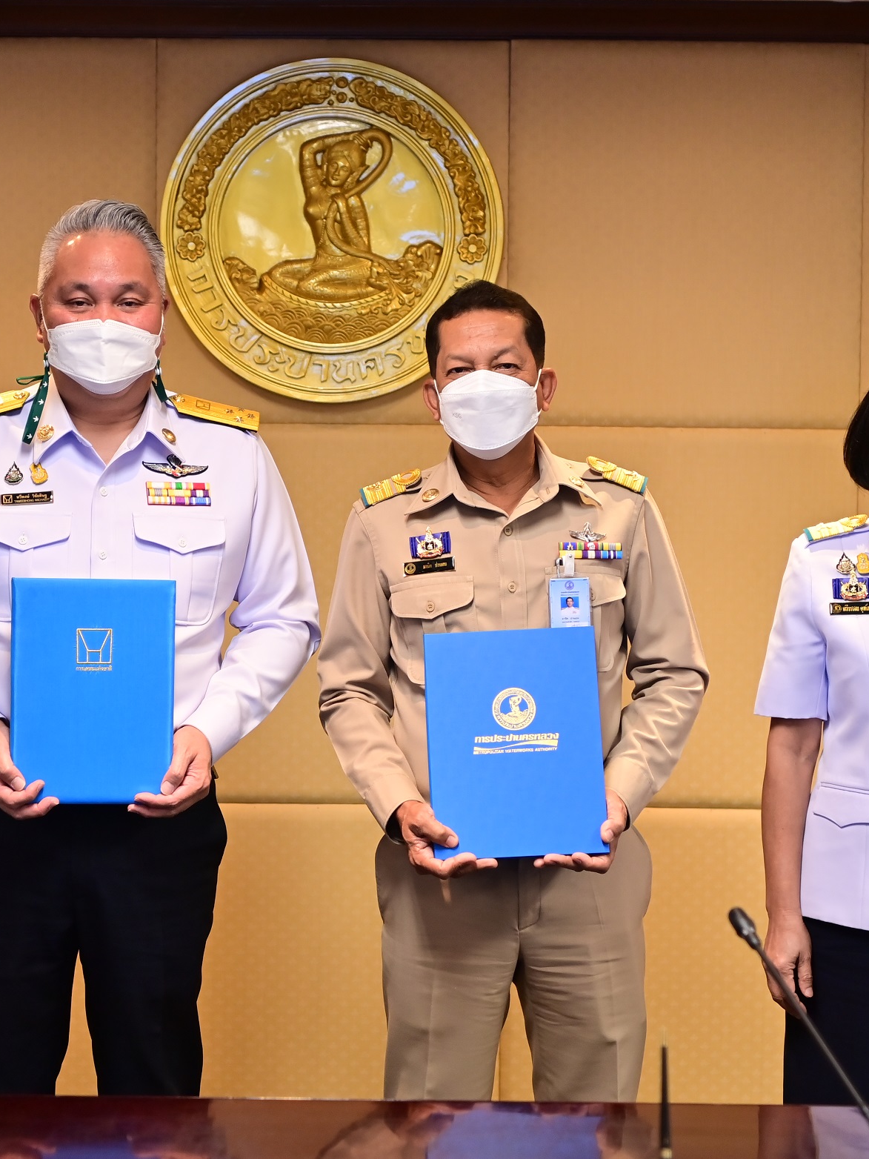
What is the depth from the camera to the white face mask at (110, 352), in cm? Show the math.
Opposite edges: (47, 356), (157, 356)
Actual size across the view: about 15.0 cm
Apparent size = 157 - 47 = 110 px
Focal length: about 2570 px
Depth = focal length * actual size / apparent size = 2570 * 15.0 / 110 = 350.5 cm
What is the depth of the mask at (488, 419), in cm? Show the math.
Opposite edges: (439, 414), (540, 414)
Actual size across the view: about 13.7 cm
Apparent size = 540 - 439 = 101 px
Depth = focal length * actual size / apparent size = 2570 * 13.7 / 101 = 348.6 cm
